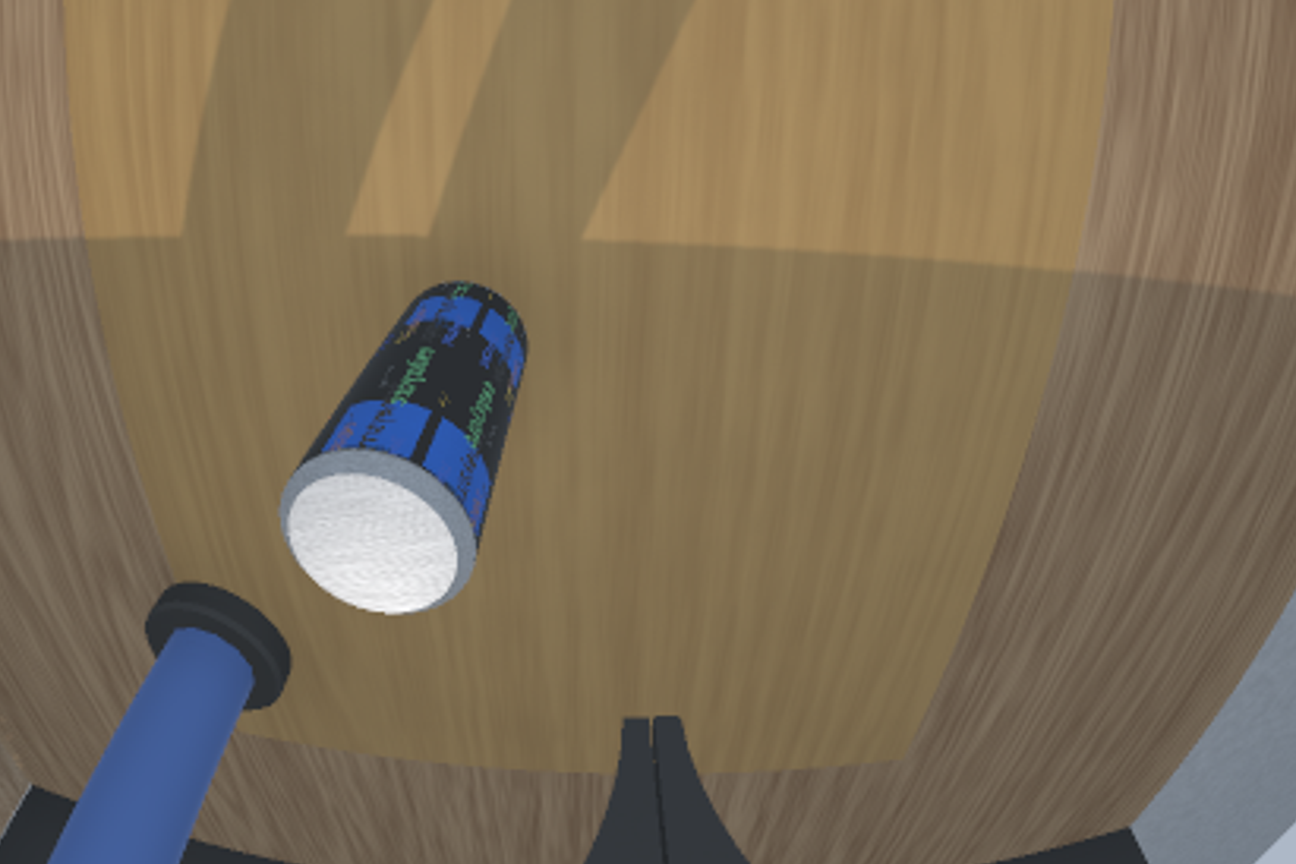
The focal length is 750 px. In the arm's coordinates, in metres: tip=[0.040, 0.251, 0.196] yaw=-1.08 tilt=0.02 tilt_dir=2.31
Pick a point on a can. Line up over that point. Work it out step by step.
Can: at (411, 455)
Spot straight below the gripper: (631, 312)
Gap right in the image ≈ -0.056 m
Gap up in the image ≈ 0.010 m, after correcting for the viewing angle (in raw pixels, the point is below the landing spot)
Image right, in the arm's axes = (cos(yaw), sin(yaw)) = (cos(-1.08), sin(-1.08)) = (0.471, -0.882)
Image up, in the arm's axes = (-sin(yaw), cos(yaw)) = (0.882, 0.471)
Move = gap right * image right + gap up * image up = -0.056 * (0.471, -0.882) + 0.010 * (0.882, 0.471) = (-0.018, 0.054) m
New position = tip + move = (0.040, 0.251) + (-0.018, 0.054) = (0.022, 0.305) m
Length of the move = sqrt((-0.018)^2 + 0.054^2) = 0.057 m
Lined up before moving (within 0.02 m)? 0.057 >= 0.02, so no
